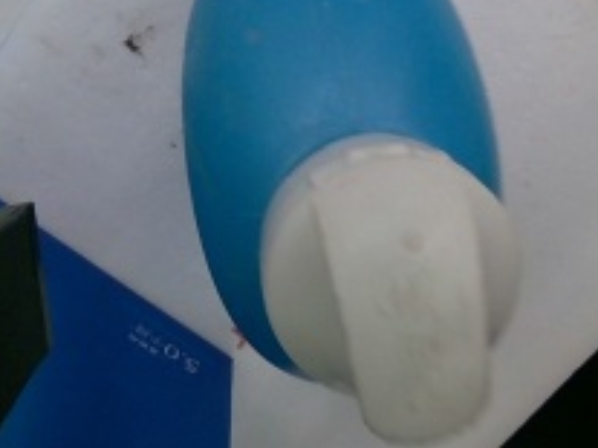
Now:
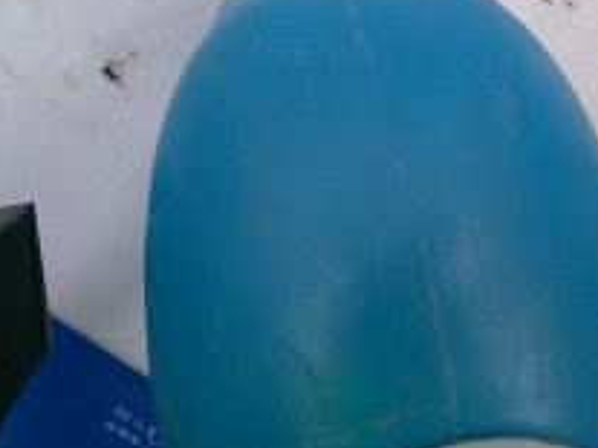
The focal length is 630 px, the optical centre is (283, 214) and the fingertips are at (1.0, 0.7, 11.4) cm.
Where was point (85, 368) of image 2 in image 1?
[108, 296]
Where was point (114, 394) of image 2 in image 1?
[133, 315]
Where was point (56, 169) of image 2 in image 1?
[85, 127]
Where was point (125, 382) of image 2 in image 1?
[143, 311]
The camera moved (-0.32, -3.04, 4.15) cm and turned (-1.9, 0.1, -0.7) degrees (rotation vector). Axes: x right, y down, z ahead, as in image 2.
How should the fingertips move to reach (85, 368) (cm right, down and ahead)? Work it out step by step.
Match in image 1: (108, 296)
Lens distortion: small
With the camera's turn undone = (108, 296) rotated by (1.9, -0.1, 0.7) degrees = (107, 273)
Parallax in y = 273 - 368 = -95 px
Pixels from centre = 273 - 214 = 59 px
Depth = (focal length × move down - pixels from centre × move ahead) / parallax = (630 × (-3.04) - 59 × 4.15) / (-95) = (-1915.2 - 244.85) / (-95) = -2160.05 / (-95) = 22.7 cm
Right of the camera = (x - centre x) × depth / focal length = (85 - 283) × 22.7 / 630 = -7.1 cm
Down from the camera = (y - centre y) × depth / focal length = (368 - 214) × 22.7 / 630 = 5.5 cm
From the fingertips = (right, down, depth) - fingertips = (-7.1, 5.5, 22.7) - (1.0, 0.7, 11.4) = (-8.1, 4.8, 11.3) cm
Between the fingers? no
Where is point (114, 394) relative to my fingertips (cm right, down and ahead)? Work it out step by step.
Match in image 1: (133, 315)
Lens distortion: small
With the camera's turn undone = (133, 315) rotated by (1.9, -0.1, 0.7) degrees = (131, 292)
Parallax in y = 292 - 394 = -102 px
Pixels from centre = 292 - 214 = 78 px
Depth = (focal length × move down - pixels from centre × move ahead) / parallax = (630 × (-3.04) - 78 × 4.15) / (-102) = (-1915.2 - 323.7) / (-102) = -2238.9 / (-102) = 21.9 cm
Right of the camera = (x - centre x) × depth / focal length = (114 - 283) × 21.9 / 630 = -5.9 cm
Down from the camera = (y - centre y) × depth / focal length = (394 - 214) × 21.9 / 630 = 6.3 cm
From the fingertips = (right, down, depth) - fingertips = (-5.9, 6.3, 21.9) - (1.0, 0.7, 11.4) = (-6.9, 5.6, 10.5) cm
Between the fingers? no
